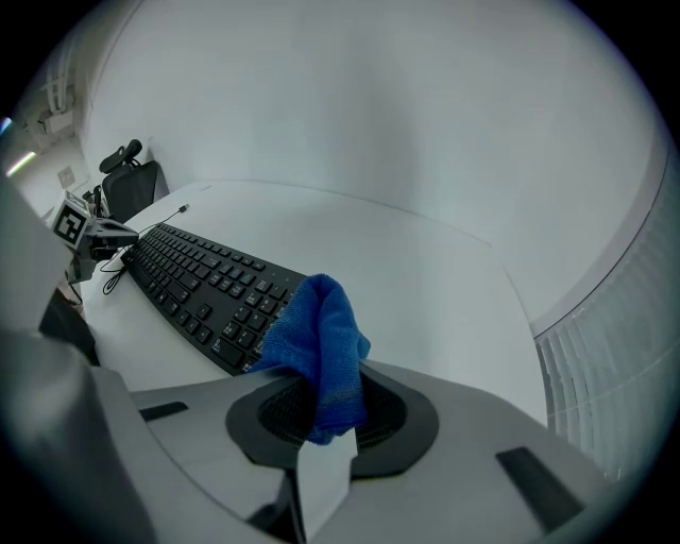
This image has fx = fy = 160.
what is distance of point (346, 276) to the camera 22.7cm
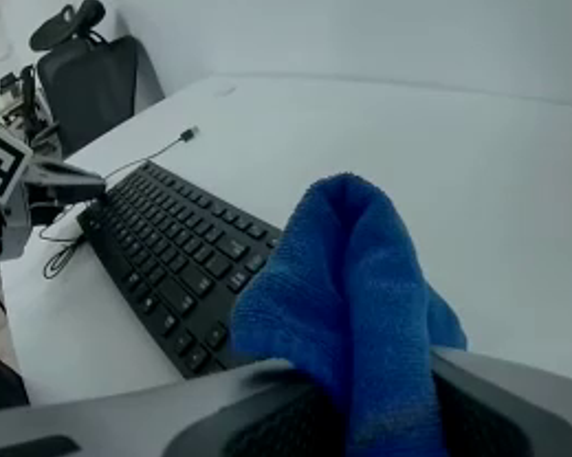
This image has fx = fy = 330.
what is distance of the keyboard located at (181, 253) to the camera 30.9cm
